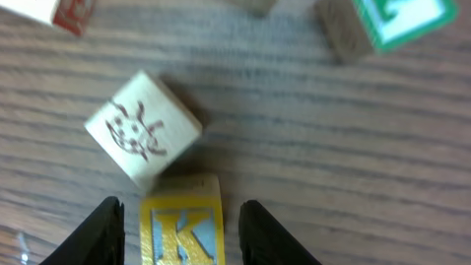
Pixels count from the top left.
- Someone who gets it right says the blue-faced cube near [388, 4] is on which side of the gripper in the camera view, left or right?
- right
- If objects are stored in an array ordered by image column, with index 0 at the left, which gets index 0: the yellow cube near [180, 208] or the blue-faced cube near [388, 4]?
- the yellow cube
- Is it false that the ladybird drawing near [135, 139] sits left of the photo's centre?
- no
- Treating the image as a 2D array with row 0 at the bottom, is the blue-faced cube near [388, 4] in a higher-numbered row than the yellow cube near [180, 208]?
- yes
